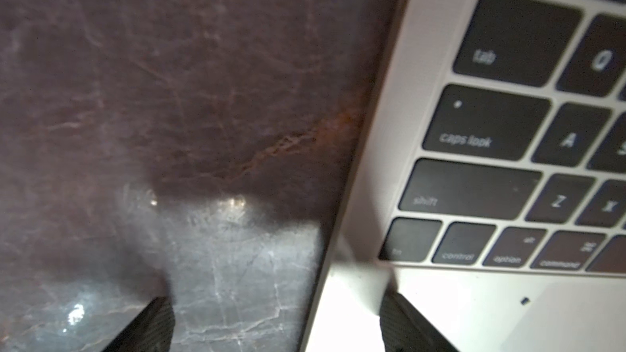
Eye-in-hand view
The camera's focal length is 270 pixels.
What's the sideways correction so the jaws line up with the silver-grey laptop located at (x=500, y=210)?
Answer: Right by 6.9 cm
